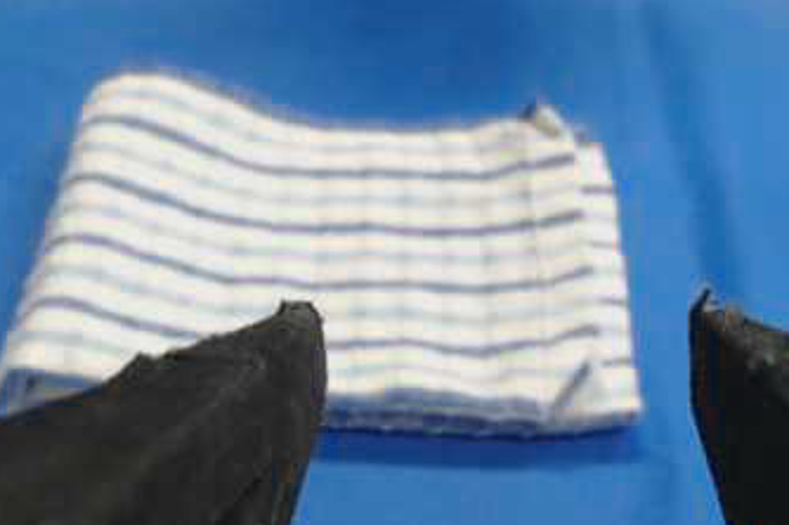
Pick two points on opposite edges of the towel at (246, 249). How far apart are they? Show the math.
Real size ≈ 18.2 cm
Edge pixels: (40, 240), (626, 267)
Size in pixels = sqrt((626 - 40)^2 + (267 - 240)^2) = 587 px
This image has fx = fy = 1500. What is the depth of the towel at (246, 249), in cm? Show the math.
Distance = focal length * real size / size in pixels = 1500 * 18.2 / 587 = 46.5 cm
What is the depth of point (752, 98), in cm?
57.0
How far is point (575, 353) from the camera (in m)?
0.441
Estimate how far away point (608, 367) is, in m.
0.447
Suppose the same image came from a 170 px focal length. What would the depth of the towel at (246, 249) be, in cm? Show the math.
Distance = focal length * real size / size in pixels = 170 * 18.2 / 587 = 5.3 cm
